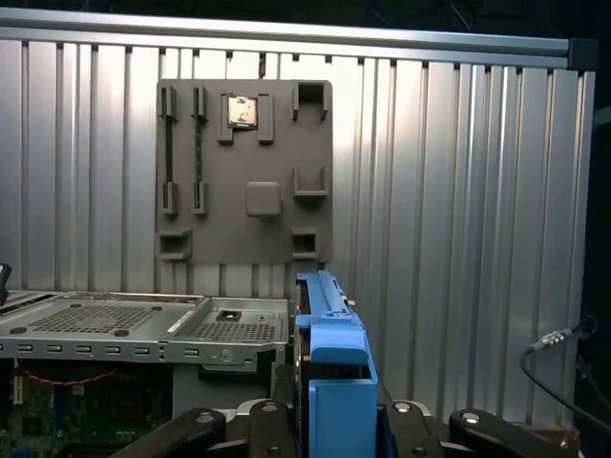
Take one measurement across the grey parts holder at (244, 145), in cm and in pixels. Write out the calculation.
Physical size ≈ 21.5 cm
Opposite edges: (244, 80), (244, 262)
Size in the image = 262 − 80 = 182 px
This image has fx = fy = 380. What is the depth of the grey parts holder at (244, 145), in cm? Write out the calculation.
Depth = focal length × physical size / size in the image = 380 × 21.5 / 182 = 44.9 cm
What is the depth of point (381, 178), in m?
0.462
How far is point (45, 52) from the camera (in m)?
0.440
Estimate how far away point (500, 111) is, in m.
0.467
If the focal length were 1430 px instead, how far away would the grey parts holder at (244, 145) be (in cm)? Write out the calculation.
Depth = focal length × physical size / size in the image = 1430 × 21.5 / 182 = 168.9 cm
